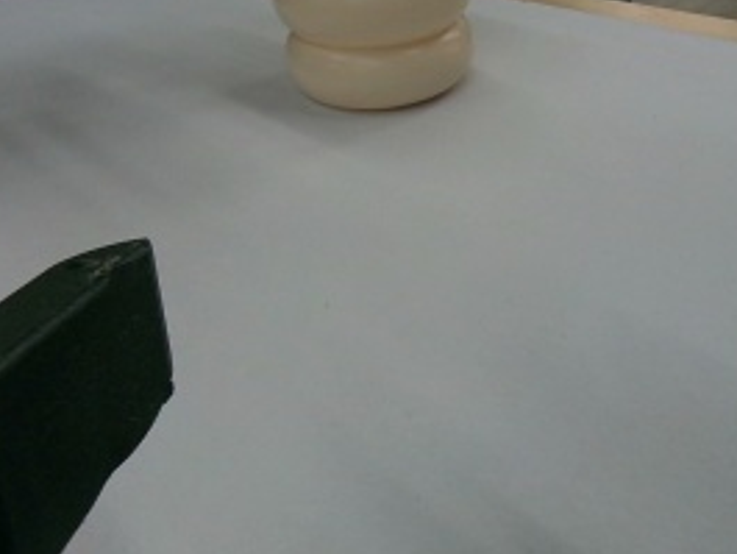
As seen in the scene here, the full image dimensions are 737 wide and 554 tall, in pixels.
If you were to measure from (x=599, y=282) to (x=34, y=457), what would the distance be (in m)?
0.174

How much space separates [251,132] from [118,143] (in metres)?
0.068

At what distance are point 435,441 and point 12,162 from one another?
0.264 metres

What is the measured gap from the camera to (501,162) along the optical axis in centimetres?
26.4

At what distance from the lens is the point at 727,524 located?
0.434 feet

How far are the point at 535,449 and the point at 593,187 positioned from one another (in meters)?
0.129

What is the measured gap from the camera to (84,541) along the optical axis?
0.153 metres

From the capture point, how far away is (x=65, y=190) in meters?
0.286

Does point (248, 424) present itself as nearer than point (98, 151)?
Yes

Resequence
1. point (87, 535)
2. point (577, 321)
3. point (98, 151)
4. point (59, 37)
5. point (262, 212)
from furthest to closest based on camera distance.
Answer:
point (59, 37) > point (98, 151) > point (262, 212) > point (577, 321) > point (87, 535)

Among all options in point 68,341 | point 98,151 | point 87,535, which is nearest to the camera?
point 68,341

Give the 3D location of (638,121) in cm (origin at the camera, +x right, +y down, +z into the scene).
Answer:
(13.0, -7.5, 28.0)

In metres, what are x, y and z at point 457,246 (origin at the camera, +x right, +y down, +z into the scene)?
(0.033, -0.011, 0.222)

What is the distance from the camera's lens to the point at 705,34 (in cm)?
38.8

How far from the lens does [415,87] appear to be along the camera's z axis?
302mm

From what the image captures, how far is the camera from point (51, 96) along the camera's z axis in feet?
1.227

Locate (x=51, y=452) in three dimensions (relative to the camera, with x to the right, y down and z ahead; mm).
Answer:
(-34, 19, 69)

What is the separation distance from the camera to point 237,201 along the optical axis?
0.262m

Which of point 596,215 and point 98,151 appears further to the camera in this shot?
point 98,151

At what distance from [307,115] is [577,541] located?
248 mm

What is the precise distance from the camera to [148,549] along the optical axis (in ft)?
0.488

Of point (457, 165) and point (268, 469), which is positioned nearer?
point (268, 469)

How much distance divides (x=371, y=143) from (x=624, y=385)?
17.1 cm
